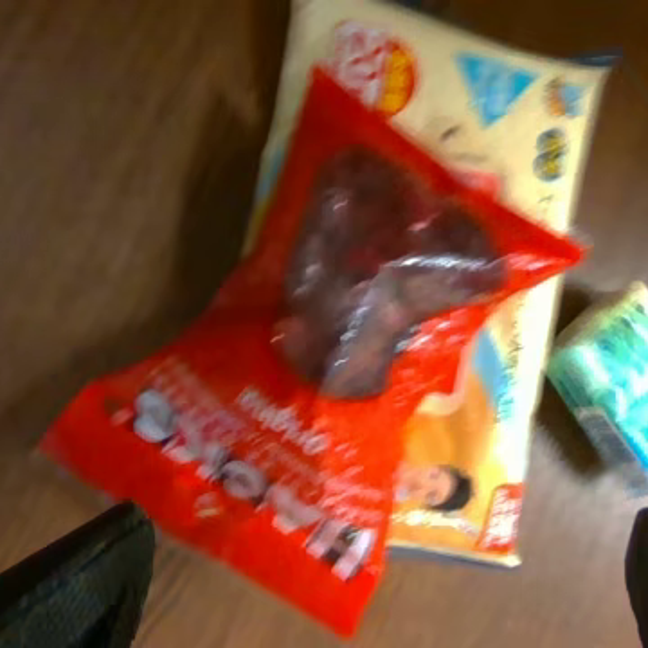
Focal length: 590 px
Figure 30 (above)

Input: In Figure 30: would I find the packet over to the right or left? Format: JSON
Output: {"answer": "right"}
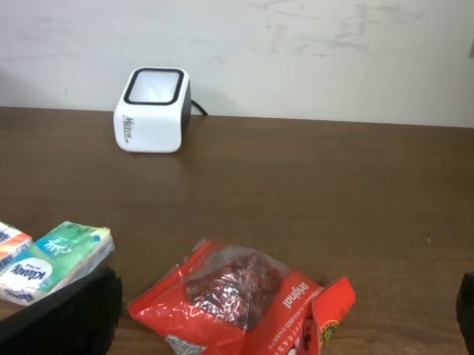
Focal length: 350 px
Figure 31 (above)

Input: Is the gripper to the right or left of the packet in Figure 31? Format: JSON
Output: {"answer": "right"}
